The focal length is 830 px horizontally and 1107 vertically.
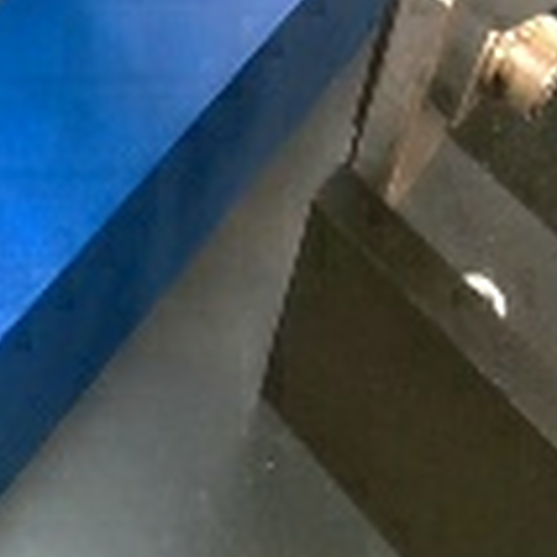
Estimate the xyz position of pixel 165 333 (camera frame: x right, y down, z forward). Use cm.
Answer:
(-2.1, 0.8, 15.3)

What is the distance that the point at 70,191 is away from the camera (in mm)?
118

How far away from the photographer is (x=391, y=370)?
119 millimetres

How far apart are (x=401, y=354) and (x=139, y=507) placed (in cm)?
5.1

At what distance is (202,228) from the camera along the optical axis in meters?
0.16

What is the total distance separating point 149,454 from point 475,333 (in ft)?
0.20

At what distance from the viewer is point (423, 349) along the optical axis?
11.2 centimetres

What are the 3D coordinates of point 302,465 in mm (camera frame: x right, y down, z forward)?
(3, 24, 149)

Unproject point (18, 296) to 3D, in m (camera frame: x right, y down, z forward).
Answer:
(-0.036, 0.002, 0.110)

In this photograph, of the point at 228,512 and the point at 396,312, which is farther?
the point at 228,512

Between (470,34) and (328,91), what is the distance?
67 mm

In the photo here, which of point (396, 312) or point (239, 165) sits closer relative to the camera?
point (396, 312)

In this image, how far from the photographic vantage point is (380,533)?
14.6 cm

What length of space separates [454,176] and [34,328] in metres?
0.09

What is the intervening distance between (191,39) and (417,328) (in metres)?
0.05

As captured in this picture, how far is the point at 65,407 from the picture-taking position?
0.14 m

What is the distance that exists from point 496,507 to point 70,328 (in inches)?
2.48

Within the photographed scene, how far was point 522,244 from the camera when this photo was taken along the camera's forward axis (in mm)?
167

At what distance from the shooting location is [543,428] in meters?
0.10

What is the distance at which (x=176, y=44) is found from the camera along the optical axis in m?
0.13
